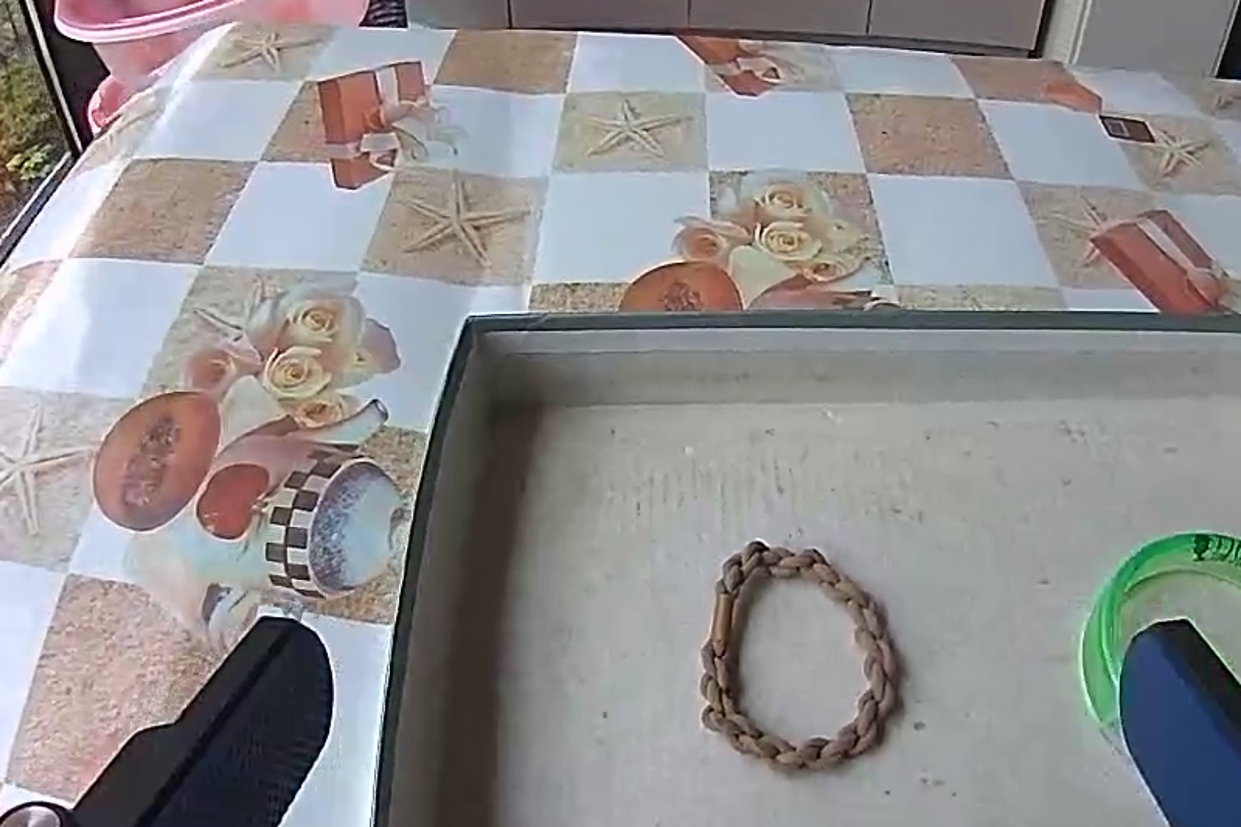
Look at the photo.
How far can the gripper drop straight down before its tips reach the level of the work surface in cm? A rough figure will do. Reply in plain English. The fingertips are 10 cm off the work surface.
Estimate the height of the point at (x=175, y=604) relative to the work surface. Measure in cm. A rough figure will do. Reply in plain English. Measured up from the work surface, the point at (x=175, y=604) is at 0 cm.
